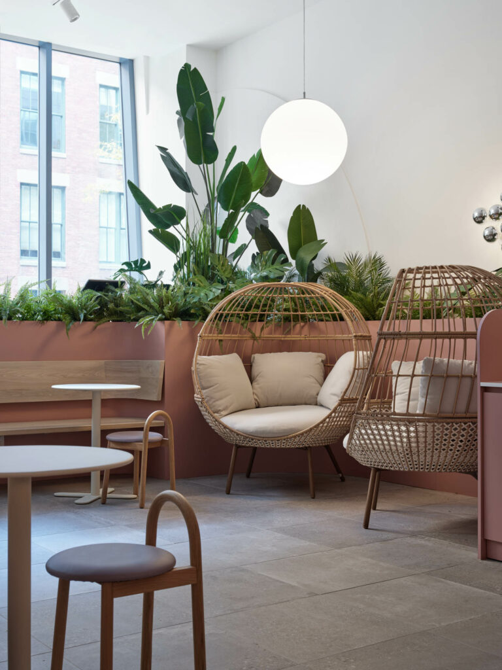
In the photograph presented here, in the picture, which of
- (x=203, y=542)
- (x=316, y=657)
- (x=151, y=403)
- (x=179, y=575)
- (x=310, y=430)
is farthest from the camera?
(x=151, y=403)

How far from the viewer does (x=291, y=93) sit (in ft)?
22.7

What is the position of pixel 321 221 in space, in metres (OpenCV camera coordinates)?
(0.62, -1.00, 6.49)

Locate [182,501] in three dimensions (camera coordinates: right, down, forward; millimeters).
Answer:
(-160, 386, 1713)

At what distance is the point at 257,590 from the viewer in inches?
108

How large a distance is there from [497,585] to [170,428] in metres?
1.94

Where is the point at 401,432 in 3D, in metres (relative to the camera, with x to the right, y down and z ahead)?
(0.72, 0.47, 3.54)

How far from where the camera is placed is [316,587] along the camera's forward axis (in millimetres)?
2783

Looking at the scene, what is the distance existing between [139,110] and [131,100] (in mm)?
166

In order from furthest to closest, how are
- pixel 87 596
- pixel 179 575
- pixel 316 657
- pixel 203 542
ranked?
pixel 203 542
pixel 87 596
pixel 316 657
pixel 179 575

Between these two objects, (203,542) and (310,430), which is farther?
(310,430)

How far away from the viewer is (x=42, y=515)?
3.99 metres

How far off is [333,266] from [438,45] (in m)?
1.83

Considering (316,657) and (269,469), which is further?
(269,469)

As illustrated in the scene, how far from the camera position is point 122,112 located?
27.6 feet

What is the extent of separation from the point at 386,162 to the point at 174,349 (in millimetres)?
2311

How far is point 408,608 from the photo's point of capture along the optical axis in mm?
2568

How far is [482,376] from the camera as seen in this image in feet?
10.5

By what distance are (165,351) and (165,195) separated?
3.25 m

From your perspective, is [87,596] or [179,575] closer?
[179,575]

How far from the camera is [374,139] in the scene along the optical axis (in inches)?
237

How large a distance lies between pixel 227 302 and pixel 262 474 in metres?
1.28

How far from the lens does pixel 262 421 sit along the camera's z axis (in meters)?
4.45
